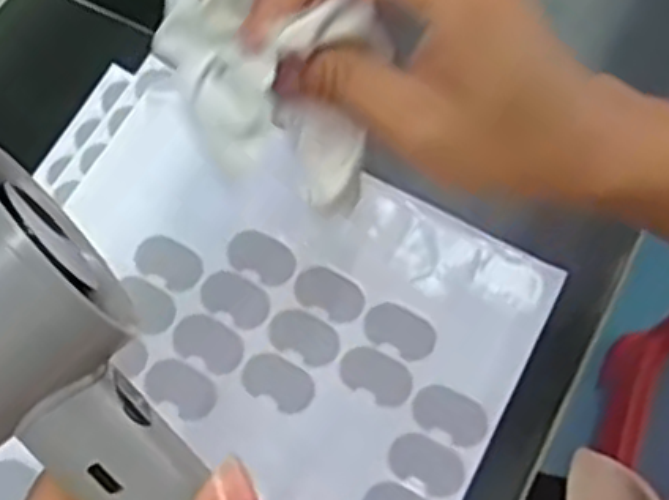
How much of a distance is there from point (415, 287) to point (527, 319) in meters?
0.046

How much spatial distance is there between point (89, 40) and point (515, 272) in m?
0.223

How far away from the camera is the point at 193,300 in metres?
0.405

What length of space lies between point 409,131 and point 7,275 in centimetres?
15.6

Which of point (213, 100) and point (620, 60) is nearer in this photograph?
point (213, 100)

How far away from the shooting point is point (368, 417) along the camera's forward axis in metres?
0.392

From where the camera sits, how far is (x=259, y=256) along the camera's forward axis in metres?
0.417

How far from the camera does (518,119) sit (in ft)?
0.991

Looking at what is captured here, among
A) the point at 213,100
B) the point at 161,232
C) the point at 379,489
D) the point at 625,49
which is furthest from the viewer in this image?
the point at 625,49

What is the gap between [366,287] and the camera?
41.8cm

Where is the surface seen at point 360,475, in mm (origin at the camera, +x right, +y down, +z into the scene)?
(10, 86, 379)

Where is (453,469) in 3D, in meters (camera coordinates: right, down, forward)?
(0.044, 0.083, 0.382)

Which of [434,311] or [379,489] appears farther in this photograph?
[434,311]

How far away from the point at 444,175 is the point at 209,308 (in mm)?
131

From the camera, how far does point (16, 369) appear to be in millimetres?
184

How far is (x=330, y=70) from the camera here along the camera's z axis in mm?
299

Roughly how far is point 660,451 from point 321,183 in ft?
2.654

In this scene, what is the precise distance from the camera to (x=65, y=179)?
1.398 feet

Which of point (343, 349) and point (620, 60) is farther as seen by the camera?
point (620, 60)

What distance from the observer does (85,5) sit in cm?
47.2

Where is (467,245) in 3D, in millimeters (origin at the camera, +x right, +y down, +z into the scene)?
(55, -2, 428)

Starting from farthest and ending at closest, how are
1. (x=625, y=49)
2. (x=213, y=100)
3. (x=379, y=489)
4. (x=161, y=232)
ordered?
(x=625, y=49), (x=161, y=232), (x=379, y=489), (x=213, y=100)

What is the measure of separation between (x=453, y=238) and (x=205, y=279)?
10.6 centimetres
